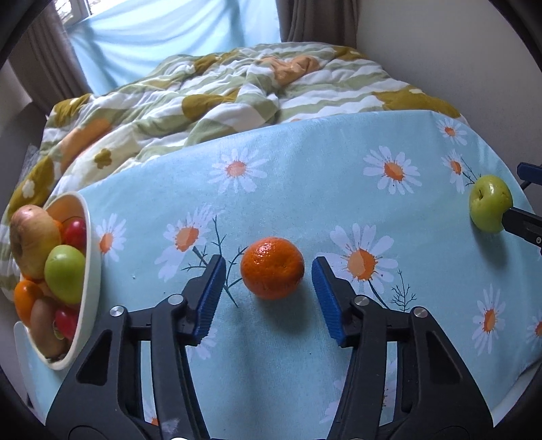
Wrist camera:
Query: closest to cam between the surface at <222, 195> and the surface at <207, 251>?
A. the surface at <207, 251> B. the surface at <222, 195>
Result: A
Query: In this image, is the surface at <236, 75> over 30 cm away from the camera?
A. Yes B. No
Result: A
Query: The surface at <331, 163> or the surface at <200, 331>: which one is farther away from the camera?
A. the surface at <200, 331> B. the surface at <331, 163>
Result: B
